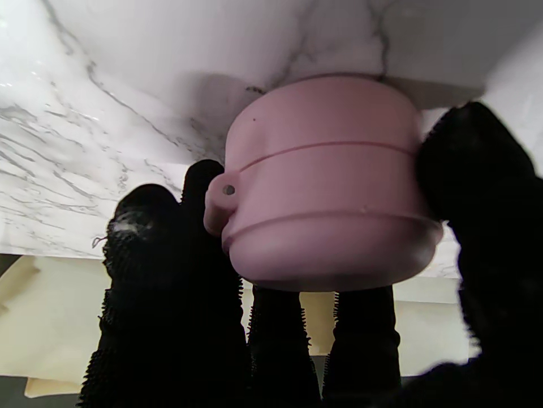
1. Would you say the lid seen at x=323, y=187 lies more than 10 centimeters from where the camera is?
nope
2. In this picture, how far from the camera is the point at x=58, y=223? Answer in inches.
8.8
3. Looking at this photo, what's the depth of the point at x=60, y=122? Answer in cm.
10.4
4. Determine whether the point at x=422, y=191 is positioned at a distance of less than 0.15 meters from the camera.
yep
